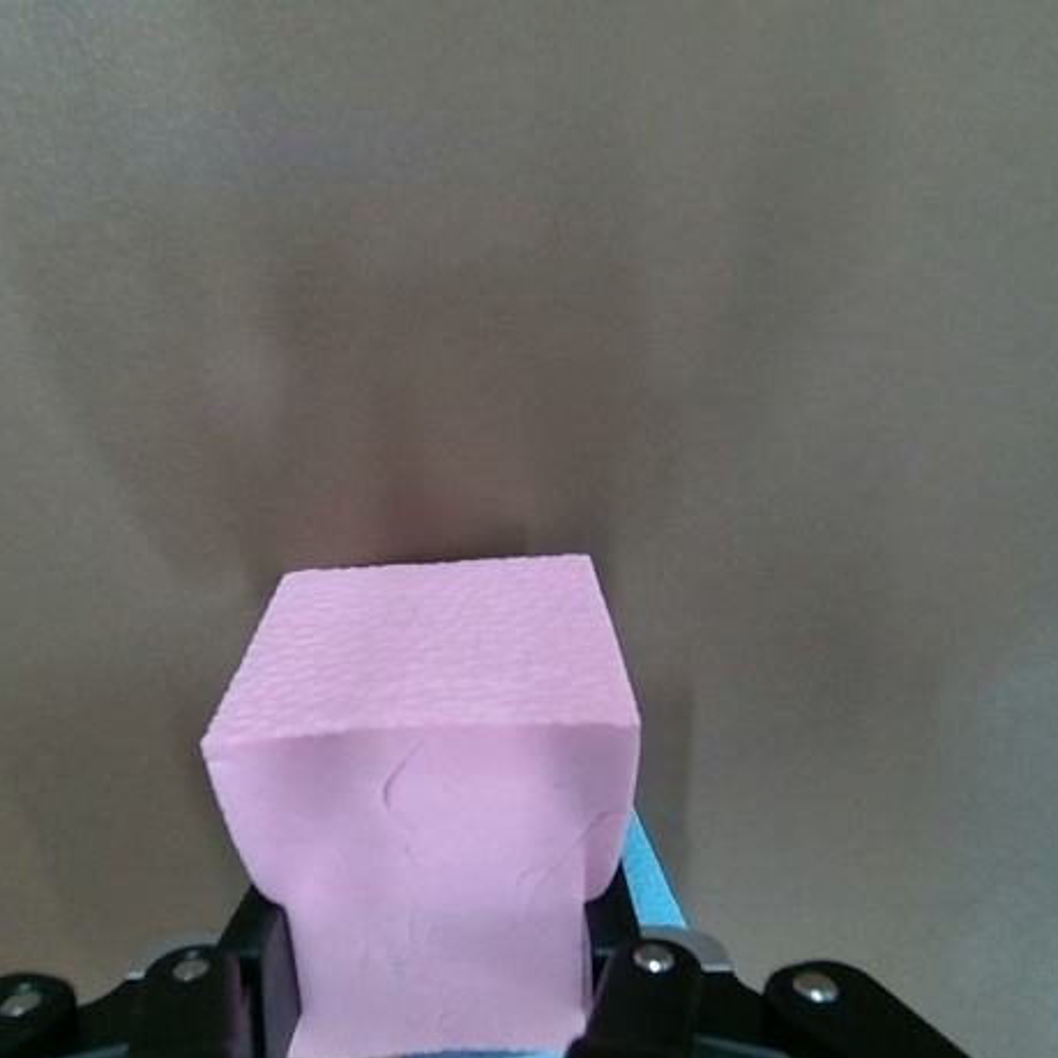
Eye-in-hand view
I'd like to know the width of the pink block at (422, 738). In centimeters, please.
Around 5.6 centimeters, I'd say.

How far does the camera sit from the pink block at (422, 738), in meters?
That's 0.117 meters.

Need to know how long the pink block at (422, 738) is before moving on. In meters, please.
It's about 0.080 meters long.

